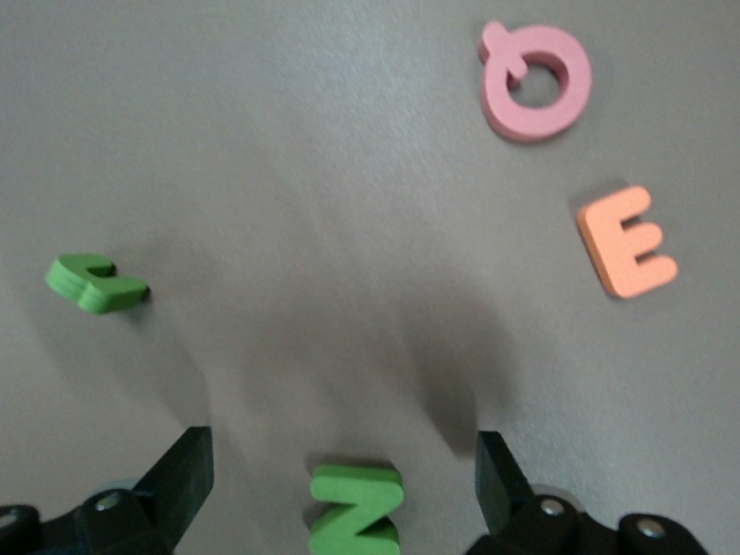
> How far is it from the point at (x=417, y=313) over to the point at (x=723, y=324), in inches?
4.0 inches.
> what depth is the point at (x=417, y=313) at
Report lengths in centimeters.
15.2 centimeters.
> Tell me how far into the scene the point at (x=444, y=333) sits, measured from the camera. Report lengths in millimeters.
152 millimeters.
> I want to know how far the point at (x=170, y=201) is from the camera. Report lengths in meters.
0.154 meters.
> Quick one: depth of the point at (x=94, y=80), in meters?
0.152 meters.
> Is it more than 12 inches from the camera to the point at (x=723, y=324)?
No.
